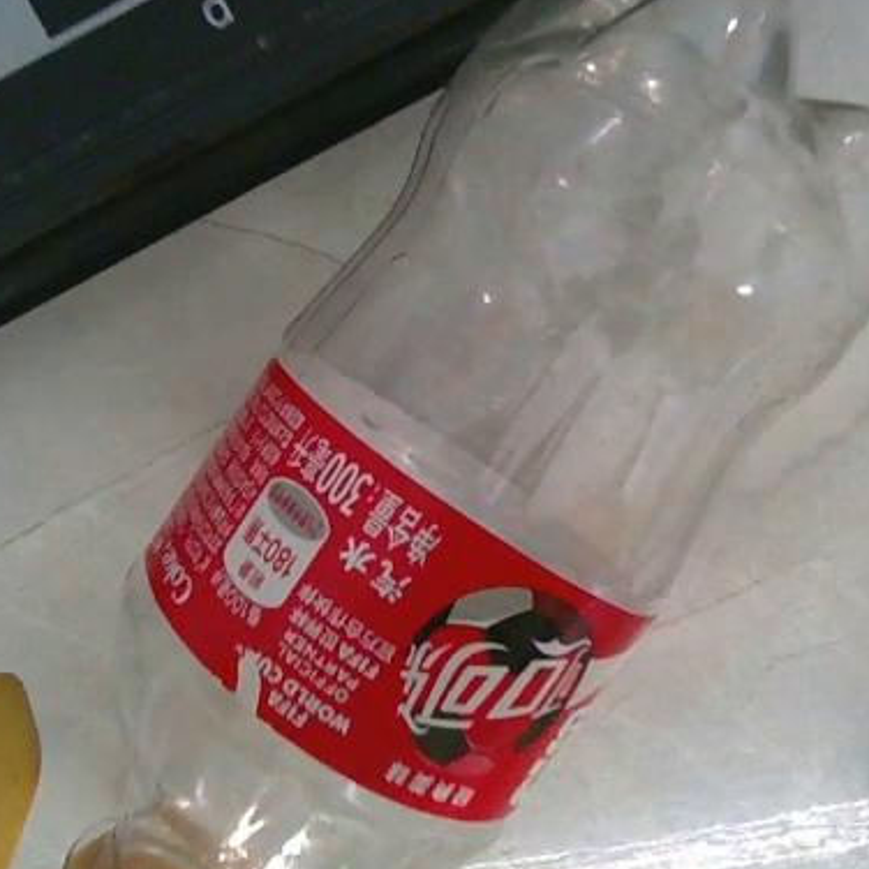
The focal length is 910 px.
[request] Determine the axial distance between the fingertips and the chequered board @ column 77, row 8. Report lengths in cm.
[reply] 5.2
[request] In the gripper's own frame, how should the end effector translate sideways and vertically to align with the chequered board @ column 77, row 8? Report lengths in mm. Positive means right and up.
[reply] [-47, 65]
